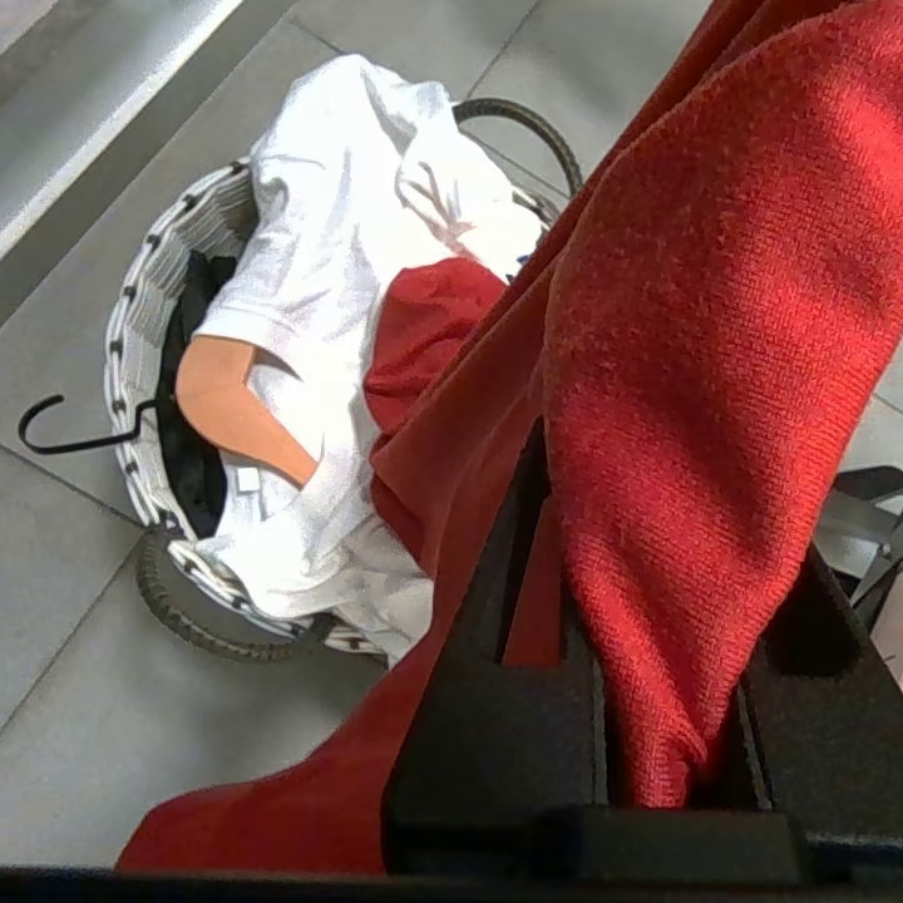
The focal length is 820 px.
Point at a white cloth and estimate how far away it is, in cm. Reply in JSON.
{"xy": [379, 190], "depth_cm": 59.7}
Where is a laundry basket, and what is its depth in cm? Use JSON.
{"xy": [206, 223], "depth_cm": 60.2}
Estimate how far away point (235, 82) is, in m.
0.98
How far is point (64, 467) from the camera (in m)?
0.82
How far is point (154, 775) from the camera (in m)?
0.79
